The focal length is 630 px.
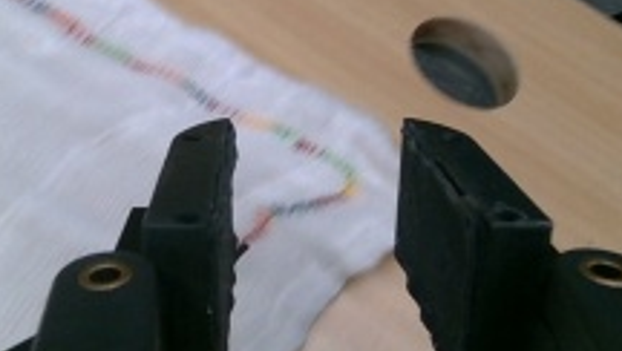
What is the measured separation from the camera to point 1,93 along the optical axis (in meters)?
0.194

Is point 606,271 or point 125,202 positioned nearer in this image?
point 606,271

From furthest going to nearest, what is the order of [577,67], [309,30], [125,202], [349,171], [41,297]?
[577,67] > [309,30] > [349,171] > [125,202] > [41,297]

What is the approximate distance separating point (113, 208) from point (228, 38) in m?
0.082

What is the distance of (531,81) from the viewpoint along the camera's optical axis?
0.891ft

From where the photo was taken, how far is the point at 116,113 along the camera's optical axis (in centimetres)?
20.4

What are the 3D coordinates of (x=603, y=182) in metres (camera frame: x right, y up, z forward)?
(0.114, -0.002, 0.255)

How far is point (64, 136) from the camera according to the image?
0.638ft

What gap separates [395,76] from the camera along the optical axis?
25.0cm

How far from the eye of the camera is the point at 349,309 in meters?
0.197

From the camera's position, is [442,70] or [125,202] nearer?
[125,202]

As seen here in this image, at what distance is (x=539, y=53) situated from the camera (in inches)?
11.11

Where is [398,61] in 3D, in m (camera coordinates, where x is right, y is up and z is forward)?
(0.035, 0.046, 0.254)

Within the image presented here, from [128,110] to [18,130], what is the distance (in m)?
0.035

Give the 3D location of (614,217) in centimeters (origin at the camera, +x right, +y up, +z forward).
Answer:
(11.5, -1.5, 24.8)

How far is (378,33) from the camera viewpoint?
0.259m

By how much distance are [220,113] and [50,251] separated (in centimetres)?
7.3

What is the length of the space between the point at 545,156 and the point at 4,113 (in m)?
0.200

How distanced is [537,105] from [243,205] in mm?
137

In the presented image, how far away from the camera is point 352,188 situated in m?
0.219

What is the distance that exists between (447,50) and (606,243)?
10.0 centimetres

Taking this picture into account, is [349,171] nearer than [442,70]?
Yes

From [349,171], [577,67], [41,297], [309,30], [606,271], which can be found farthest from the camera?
[577,67]
